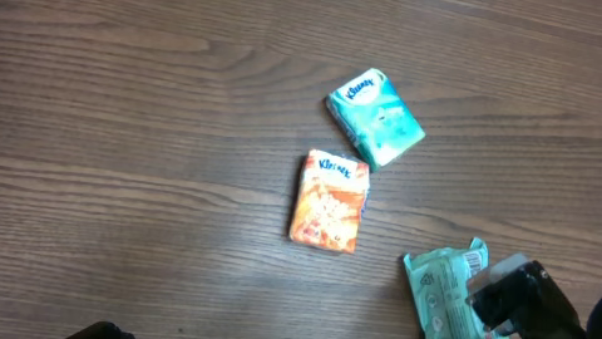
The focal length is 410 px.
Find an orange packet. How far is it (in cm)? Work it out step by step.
Position in the image: (334, 188)
Edges: (321, 246), (340, 157)
Span in pixels = sqrt((340 - 321)^2 + (246 - 157)^2) = 91 px
Physical span ≈ 7.3 cm
Distance = focal length * physical span / span in pixels = 410 * 7.3 / 91 = 32.9 cm
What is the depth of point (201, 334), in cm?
31.4
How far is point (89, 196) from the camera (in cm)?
30.8
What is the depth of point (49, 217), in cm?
30.1
